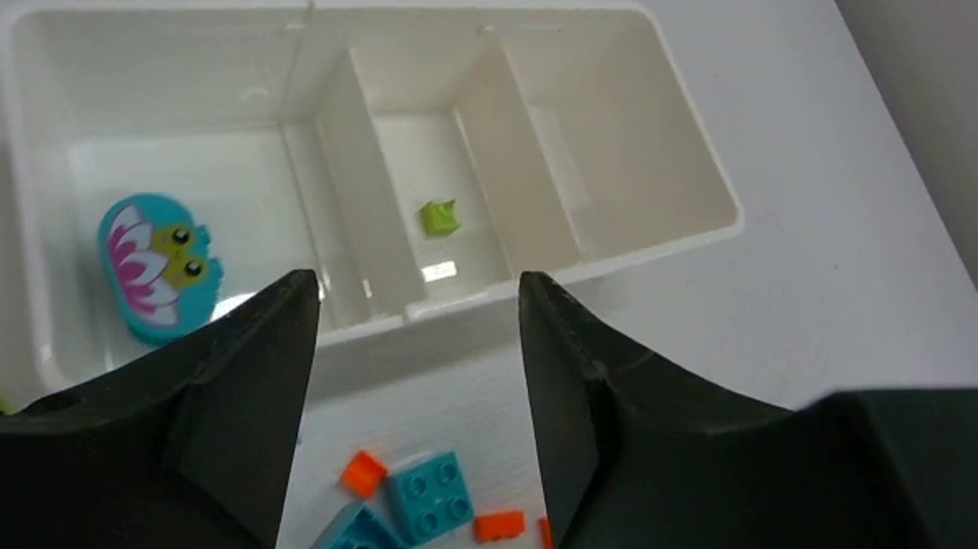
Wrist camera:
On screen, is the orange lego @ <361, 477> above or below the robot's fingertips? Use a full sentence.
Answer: The orange lego @ <361, 477> appears below the robot's fingertips in the shot.
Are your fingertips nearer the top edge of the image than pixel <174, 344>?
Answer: Yes.
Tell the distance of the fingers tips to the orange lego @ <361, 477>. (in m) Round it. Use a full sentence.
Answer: The orange lego @ <361, 477> lies roughly 0.18 meters from the fingertips.
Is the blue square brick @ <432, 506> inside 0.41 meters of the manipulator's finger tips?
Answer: yes
